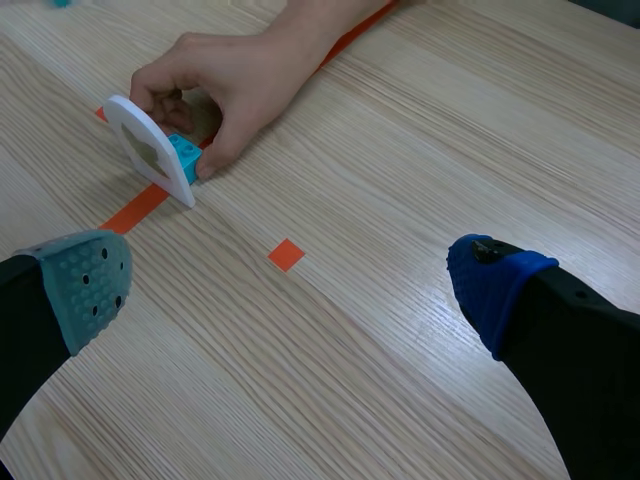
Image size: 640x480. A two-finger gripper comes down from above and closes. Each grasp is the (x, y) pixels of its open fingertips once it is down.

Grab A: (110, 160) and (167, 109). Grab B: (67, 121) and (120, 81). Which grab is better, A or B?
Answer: A

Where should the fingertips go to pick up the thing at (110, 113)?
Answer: [[120, 167], [174, 112]]

